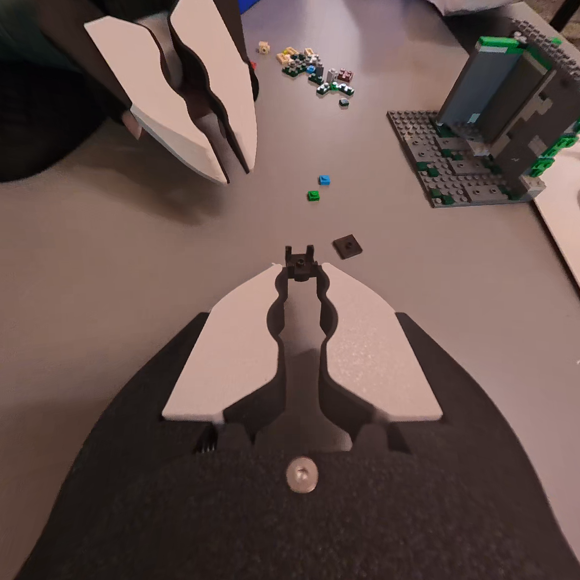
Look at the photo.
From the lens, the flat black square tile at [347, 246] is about 7.6 inches away.
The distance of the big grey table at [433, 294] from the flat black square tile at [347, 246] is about 2.7 inches.
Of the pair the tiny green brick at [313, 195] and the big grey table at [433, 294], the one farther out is the tiny green brick.
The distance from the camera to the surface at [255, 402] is 2.7 inches.
